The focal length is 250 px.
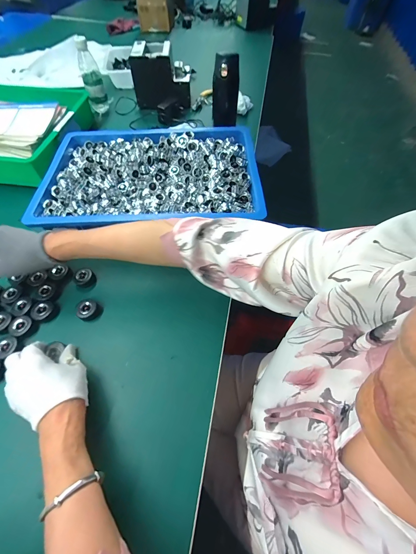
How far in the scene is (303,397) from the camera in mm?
318

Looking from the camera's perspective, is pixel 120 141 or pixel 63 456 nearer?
pixel 63 456

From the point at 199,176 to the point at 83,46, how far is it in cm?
54.8

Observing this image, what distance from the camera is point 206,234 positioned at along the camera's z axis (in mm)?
360

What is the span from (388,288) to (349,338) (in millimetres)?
76

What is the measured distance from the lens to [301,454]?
0.29 m

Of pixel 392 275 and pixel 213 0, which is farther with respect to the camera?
pixel 213 0

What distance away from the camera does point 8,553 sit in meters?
0.29

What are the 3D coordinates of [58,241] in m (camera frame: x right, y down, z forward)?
(-0.220, -0.052, 0.370)

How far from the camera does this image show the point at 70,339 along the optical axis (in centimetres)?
42.8

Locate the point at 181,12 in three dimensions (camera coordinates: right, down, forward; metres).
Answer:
(-0.129, -1.309, 1.249)

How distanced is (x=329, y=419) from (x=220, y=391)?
0.27 m

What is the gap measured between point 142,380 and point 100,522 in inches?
6.67

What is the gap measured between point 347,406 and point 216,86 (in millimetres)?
666

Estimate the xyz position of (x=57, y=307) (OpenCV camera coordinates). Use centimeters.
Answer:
(-27.5, 5.6, 46.0)

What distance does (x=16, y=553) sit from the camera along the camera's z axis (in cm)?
29.2

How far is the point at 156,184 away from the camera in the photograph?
0.56 meters

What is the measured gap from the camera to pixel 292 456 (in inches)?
12.16

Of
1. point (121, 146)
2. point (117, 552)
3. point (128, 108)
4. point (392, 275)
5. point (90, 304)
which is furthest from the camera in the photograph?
point (128, 108)

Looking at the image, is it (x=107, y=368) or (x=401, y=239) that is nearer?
(x=401, y=239)

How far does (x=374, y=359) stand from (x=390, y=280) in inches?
2.59

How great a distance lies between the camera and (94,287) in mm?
487

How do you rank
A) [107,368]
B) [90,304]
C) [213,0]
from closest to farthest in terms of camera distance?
[107,368] → [90,304] → [213,0]
